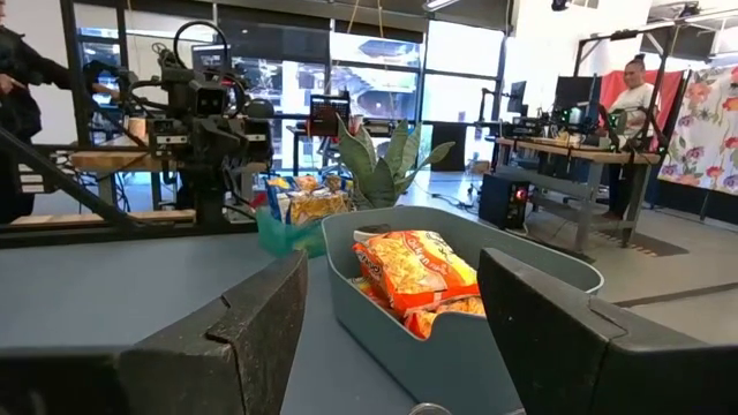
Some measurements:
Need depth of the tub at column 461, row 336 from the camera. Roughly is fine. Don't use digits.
Twenty-six centimetres.

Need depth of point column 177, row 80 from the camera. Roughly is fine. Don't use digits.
Fifty-seven centimetres.

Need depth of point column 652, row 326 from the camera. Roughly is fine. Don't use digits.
Six centimetres.

